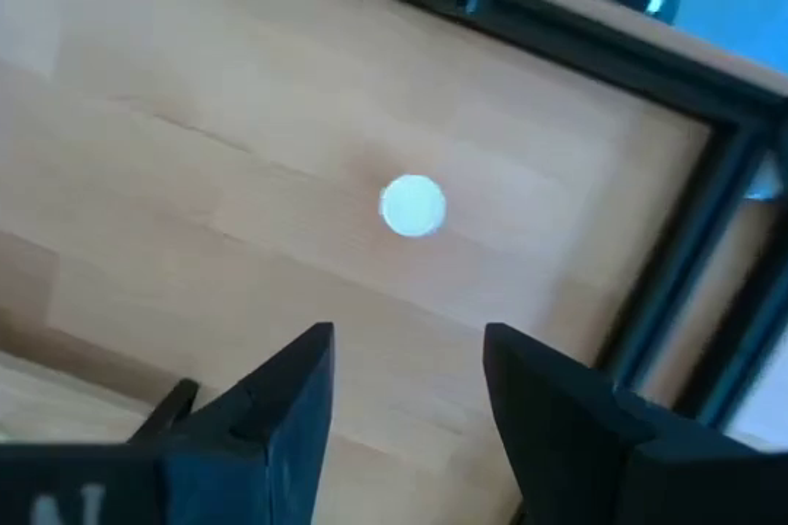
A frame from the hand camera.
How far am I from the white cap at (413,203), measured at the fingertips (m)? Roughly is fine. 0.11 m
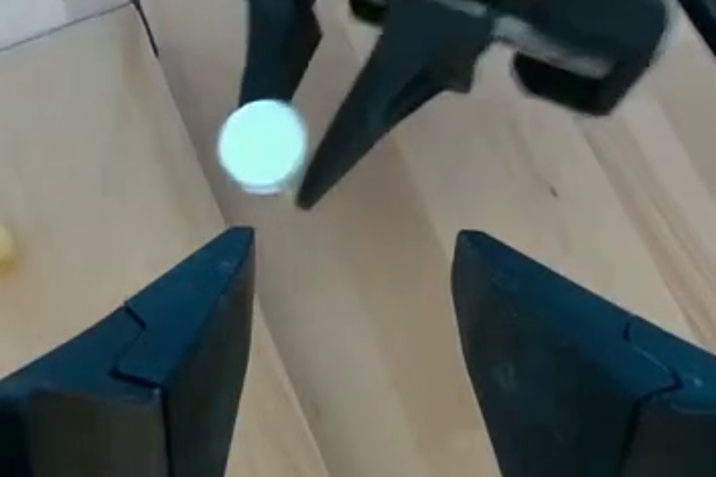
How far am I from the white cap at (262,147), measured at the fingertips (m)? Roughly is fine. 0.09 m
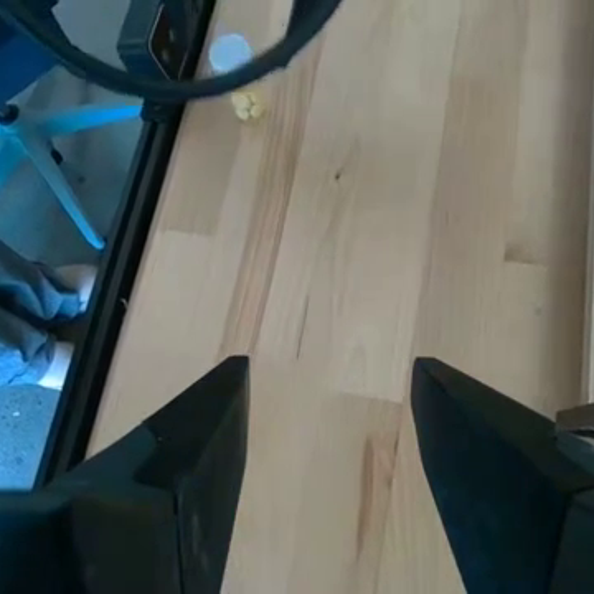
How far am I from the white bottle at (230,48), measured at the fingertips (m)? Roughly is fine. 0.29 m
